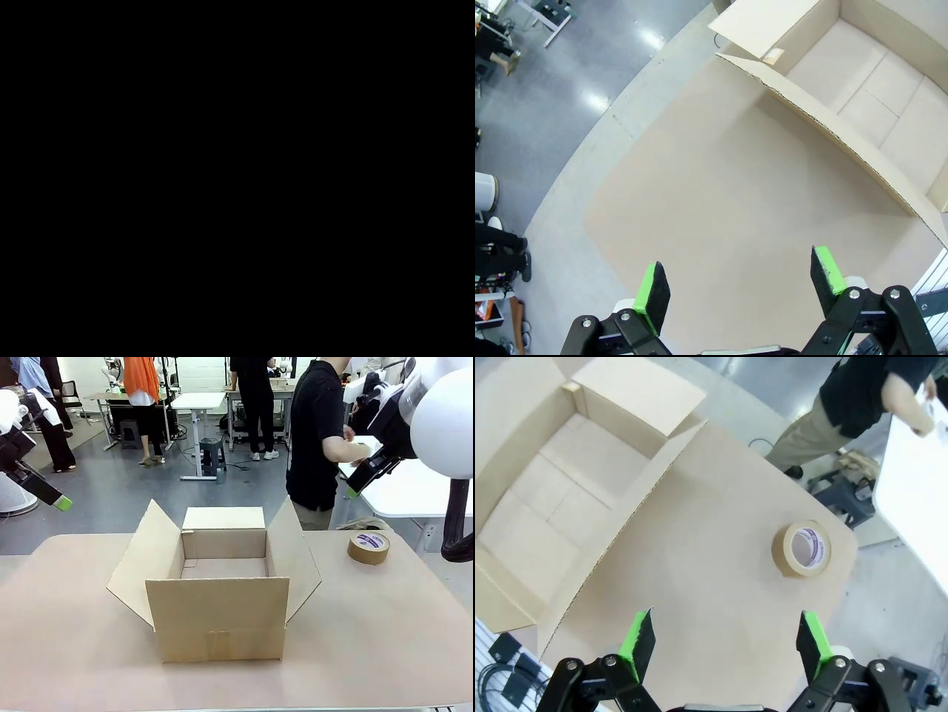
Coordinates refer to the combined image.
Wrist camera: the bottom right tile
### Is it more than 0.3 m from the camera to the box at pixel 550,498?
Yes

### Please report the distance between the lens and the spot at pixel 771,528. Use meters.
Around 0.539 m

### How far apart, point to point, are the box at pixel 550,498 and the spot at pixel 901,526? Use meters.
Around 0.909 m

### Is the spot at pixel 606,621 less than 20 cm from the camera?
No

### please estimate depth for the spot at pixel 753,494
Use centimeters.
Around 54.2 cm

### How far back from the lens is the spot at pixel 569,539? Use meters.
Around 0.441 m

